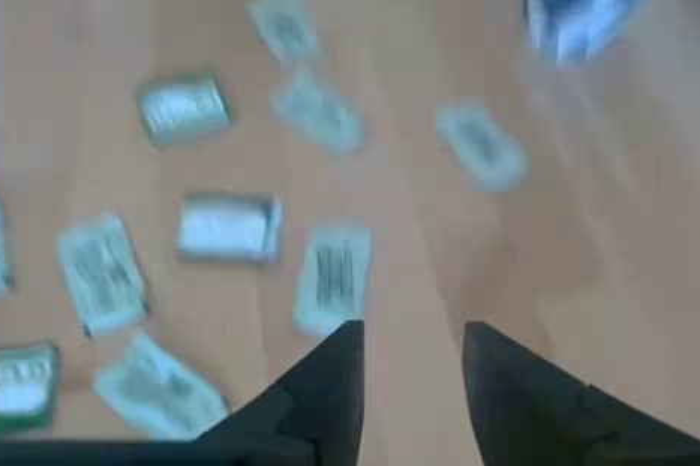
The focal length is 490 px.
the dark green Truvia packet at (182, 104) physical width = 2 in
